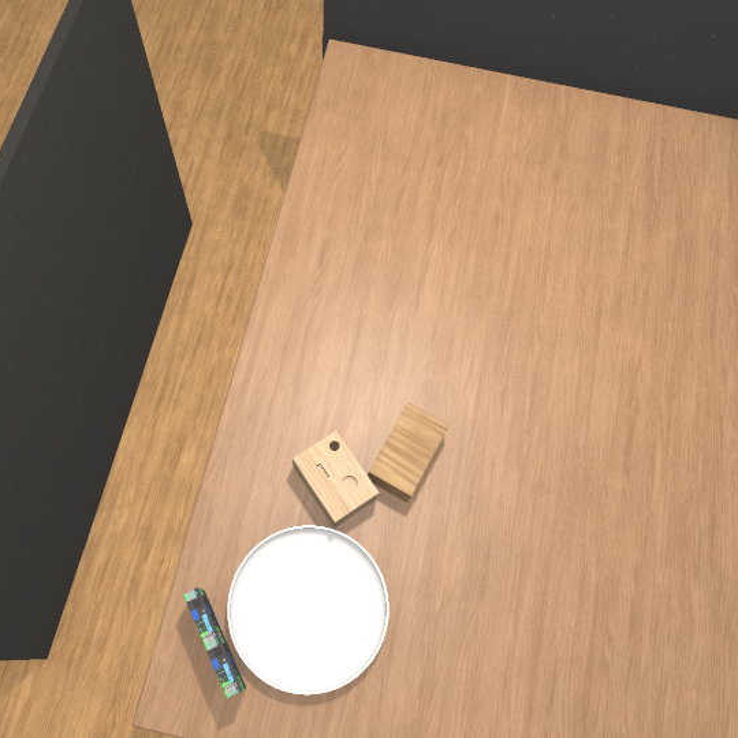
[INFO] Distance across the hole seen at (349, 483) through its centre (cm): 2.0
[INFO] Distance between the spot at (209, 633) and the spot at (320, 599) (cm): 14.2
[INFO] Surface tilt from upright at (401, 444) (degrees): 90
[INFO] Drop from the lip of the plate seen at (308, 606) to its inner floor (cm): 1.8
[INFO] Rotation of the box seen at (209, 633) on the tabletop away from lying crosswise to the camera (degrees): 62
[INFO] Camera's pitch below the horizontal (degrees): 69
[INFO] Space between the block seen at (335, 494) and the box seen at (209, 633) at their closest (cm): 17.2
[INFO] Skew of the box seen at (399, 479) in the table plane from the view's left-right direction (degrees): 61
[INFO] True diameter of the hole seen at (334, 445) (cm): 1.3
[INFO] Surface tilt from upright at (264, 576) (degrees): 88
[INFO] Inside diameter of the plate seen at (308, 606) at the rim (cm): 18.6
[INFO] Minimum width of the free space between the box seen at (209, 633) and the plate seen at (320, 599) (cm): 0.8
